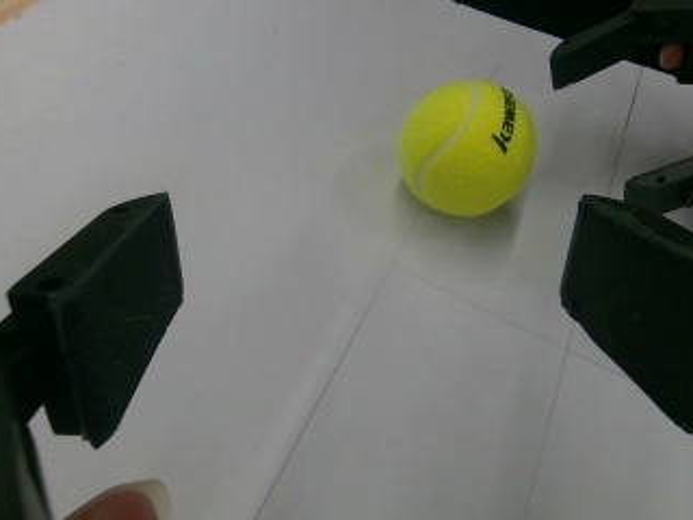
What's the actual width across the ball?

6.3 cm

